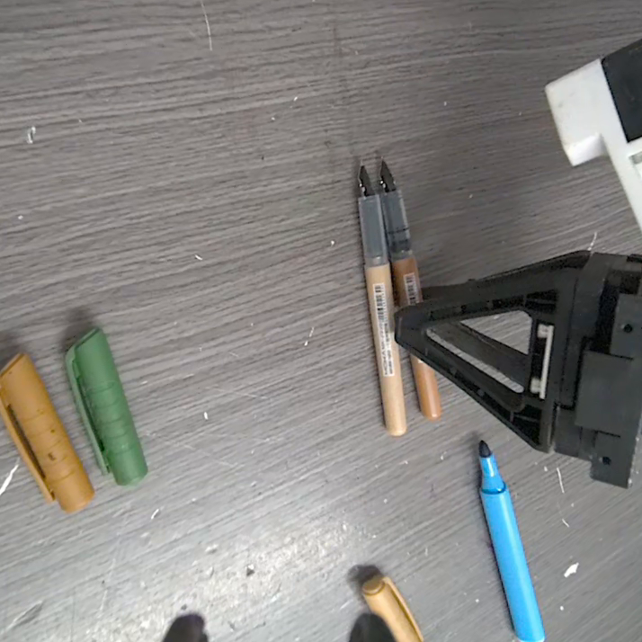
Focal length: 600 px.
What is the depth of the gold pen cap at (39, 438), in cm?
21.0
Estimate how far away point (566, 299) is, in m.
0.227
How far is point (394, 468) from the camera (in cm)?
30.8
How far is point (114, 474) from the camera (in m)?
0.233
